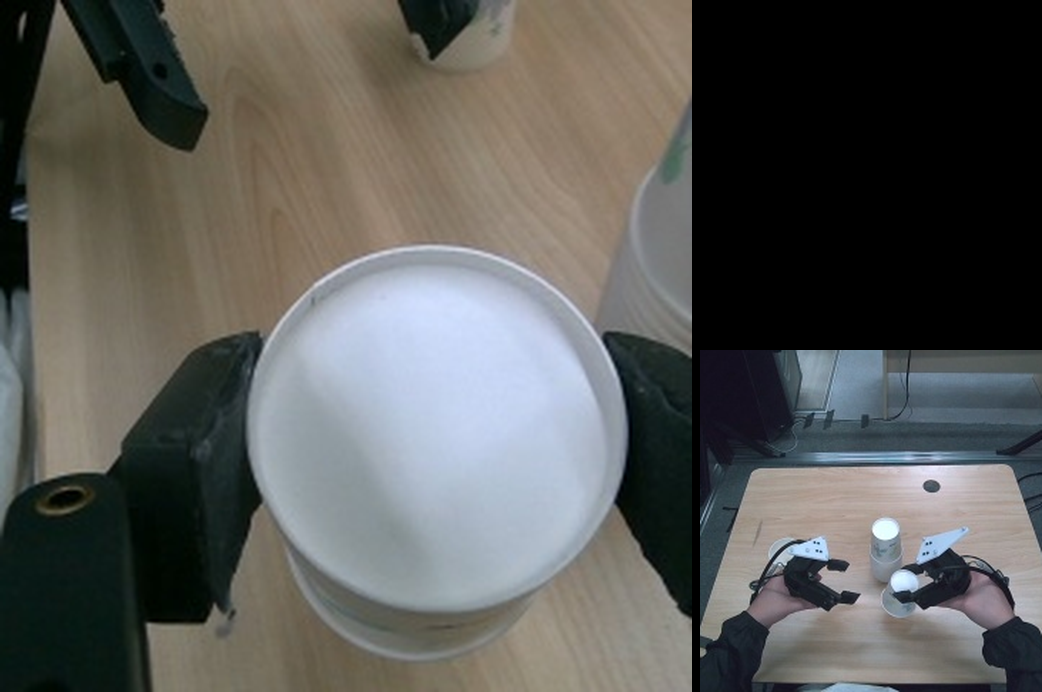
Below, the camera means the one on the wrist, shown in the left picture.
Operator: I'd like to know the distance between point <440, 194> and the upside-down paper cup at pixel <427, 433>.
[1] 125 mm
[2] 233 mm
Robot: 2
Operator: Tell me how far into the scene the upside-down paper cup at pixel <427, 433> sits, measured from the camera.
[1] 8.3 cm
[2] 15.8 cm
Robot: 1
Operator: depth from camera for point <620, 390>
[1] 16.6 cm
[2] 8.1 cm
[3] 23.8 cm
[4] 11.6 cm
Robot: 2
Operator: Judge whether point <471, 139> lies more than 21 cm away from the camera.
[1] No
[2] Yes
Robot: 2
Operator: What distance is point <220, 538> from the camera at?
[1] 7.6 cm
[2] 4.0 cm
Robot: 1
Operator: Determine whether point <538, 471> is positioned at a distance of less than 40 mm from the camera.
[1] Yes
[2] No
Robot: 2
